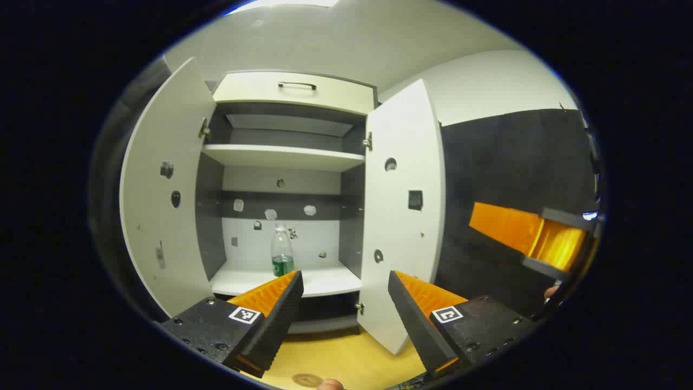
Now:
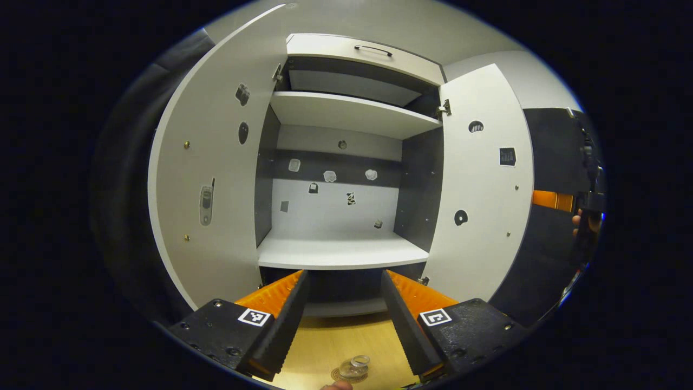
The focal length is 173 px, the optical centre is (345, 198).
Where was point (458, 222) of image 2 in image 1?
[377, 260]
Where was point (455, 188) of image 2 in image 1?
[373, 229]
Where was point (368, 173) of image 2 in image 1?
[307, 209]
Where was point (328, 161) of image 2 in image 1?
[268, 200]
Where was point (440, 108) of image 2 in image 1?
[365, 142]
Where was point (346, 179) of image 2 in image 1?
[286, 216]
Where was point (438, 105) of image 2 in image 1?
[363, 138]
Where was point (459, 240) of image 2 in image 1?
[379, 275]
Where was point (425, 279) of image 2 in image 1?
[361, 305]
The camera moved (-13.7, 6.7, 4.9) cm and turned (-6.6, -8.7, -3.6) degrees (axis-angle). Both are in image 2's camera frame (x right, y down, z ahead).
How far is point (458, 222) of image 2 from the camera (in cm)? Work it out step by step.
Same point in image 1: (377, 260)
Lens distortion: too large to triangulate
Depth by eye ≈ 33.6 cm
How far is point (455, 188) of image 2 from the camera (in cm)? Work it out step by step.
Same point in image 1: (373, 229)
Lens distortion: too large to triangulate
Depth by eye ≈ 35.4 cm
